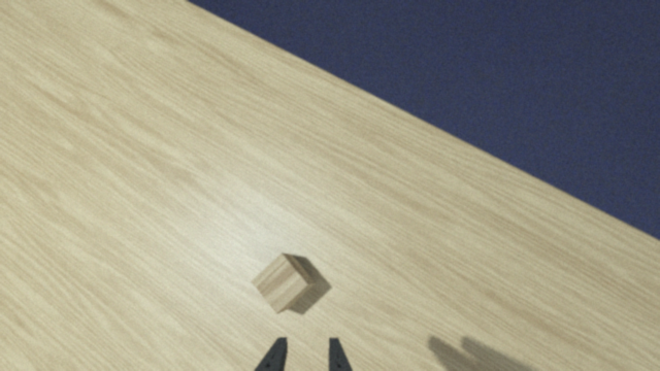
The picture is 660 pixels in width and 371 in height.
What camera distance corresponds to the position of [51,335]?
1.081 feet

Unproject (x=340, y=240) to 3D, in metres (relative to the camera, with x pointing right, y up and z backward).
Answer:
(0.010, -0.049, -0.313)

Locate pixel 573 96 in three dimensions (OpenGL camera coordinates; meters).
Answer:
(0.705, 0.258, -1.018)

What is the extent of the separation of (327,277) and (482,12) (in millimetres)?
1135

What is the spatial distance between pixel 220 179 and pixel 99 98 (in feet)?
0.573

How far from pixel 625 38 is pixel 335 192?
47.36 inches

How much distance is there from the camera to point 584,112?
1.004 metres

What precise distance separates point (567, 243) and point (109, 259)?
1.344ft

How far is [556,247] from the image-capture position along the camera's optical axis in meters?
0.288

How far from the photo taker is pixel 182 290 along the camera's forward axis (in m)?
0.322

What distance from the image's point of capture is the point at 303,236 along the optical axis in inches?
12.53

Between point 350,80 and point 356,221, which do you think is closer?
point 356,221

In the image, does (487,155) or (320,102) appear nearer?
(487,155)

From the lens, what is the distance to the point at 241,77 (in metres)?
0.365

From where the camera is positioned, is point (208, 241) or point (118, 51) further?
point (118, 51)

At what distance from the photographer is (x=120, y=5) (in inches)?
16.13

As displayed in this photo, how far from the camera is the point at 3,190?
373 millimetres
